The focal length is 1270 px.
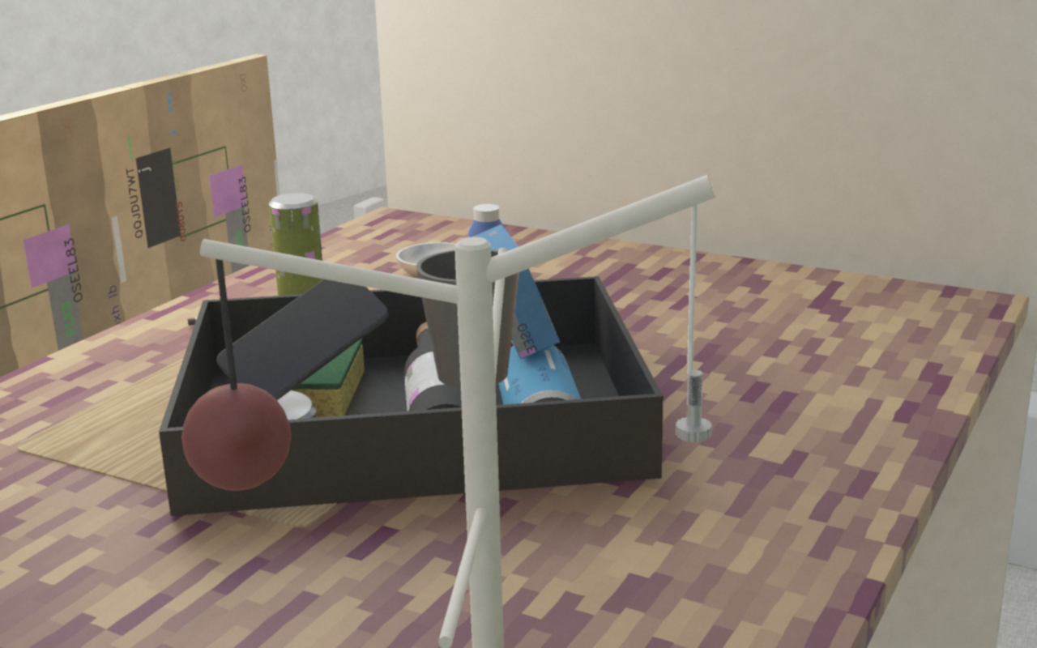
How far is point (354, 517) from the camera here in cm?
100.9

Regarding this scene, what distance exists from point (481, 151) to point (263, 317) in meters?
0.584

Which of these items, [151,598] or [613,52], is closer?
[151,598]

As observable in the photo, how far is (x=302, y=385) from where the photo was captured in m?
1.154

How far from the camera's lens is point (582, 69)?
1651mm

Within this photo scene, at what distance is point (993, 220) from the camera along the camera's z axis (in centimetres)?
146.2

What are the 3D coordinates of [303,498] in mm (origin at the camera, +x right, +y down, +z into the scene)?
(-173, 141, 1023)

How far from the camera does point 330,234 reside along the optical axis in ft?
5.653

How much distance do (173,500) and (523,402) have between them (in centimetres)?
29.2

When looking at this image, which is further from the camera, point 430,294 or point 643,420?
point 643,420

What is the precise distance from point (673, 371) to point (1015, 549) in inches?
59.15

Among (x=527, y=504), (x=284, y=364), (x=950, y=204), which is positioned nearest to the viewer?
(x=527, y=504)

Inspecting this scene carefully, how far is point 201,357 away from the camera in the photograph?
3.917 feet

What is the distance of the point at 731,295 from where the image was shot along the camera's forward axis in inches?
57.67

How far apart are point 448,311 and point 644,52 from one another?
87.3 cm

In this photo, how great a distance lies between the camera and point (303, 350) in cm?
113.1

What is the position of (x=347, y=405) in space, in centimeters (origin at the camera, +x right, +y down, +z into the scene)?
(-16.0, 7.6, 118.7)
